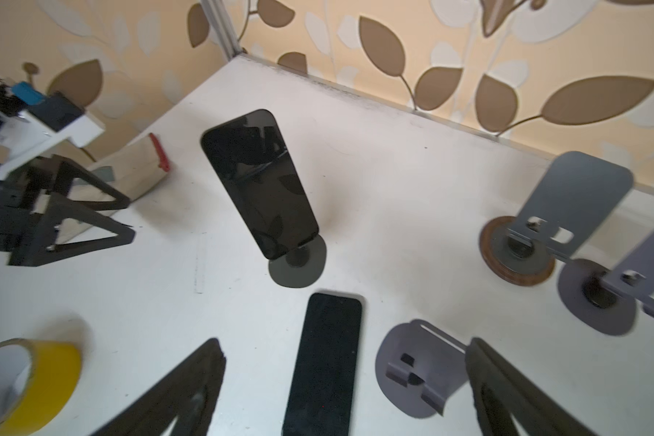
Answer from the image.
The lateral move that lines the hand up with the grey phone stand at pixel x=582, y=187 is 9.5 inches to the right.
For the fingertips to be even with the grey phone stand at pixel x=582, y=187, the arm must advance 6.7 inches.
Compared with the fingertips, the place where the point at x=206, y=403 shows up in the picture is lower.
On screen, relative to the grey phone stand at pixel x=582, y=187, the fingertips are lower.
